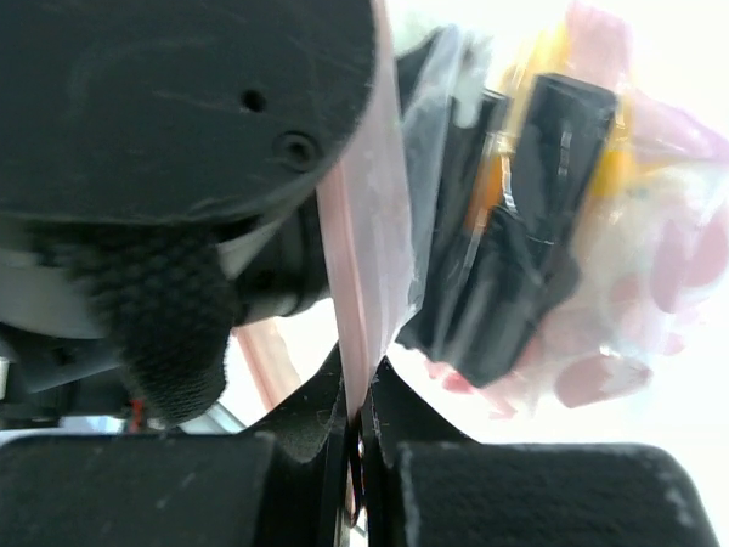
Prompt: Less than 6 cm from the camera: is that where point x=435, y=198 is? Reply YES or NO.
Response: NO

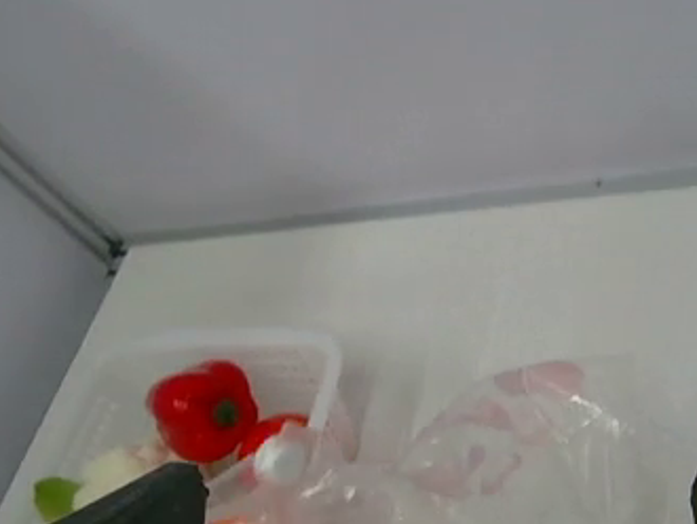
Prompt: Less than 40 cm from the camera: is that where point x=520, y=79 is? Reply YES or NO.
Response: NO

